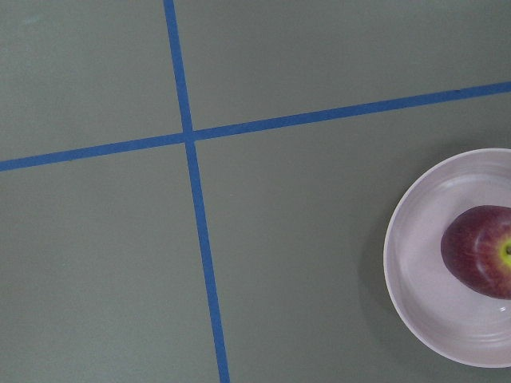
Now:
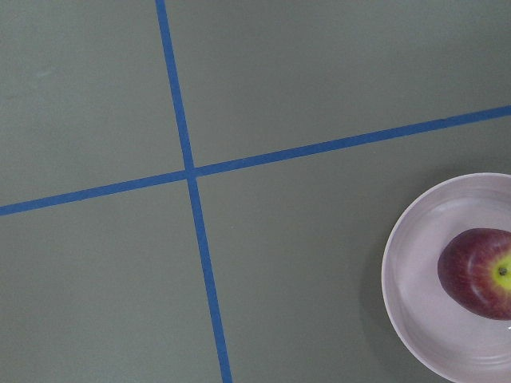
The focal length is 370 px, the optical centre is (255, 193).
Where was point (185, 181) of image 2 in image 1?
[183, 145]
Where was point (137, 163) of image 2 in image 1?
[132, 123]
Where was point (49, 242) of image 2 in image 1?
[36, 203]
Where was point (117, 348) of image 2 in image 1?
[108, 315]
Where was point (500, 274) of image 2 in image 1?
[507, 252]
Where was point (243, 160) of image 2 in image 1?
[245, 125]
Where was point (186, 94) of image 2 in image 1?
[186, 50]
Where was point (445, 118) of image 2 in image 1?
[459, 89]
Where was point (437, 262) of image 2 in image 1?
[441, 238]
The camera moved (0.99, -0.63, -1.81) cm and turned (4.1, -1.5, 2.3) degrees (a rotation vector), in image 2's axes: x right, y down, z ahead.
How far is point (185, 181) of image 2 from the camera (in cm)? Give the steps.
In image 1: (183, 145)
Lens distortion: small
Corrected for the turn = (183, 145) rotated by (-4.1, 1.5, -2.3) degrees = (192, 175)
Disparity in x = 192 - 185 = 7 px, too small to triangulate
Depth by eye: about 39.8 cm
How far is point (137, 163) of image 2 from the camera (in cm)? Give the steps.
In image 1: (132, 123)
Lens distortion: small
Corrected for the turn = (132, 123) rotated by (-4.1, 1.5, -2.3) degrees = (142, 155)
Disparity in y = 155 - 163 = -8 px, too small to triangulate
Depth by eye: about 40.3 cm
